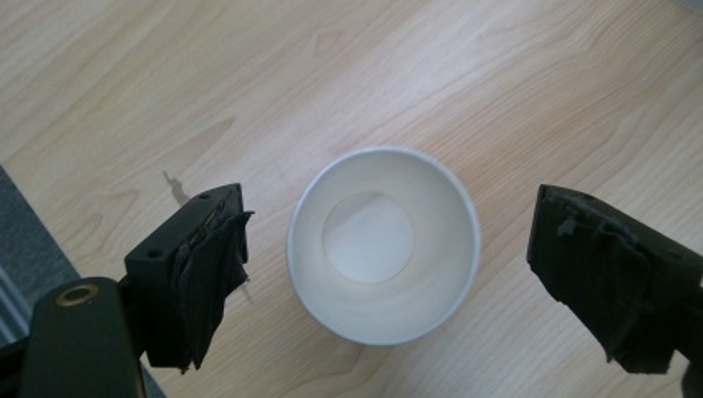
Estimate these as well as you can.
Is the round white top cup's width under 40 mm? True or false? False
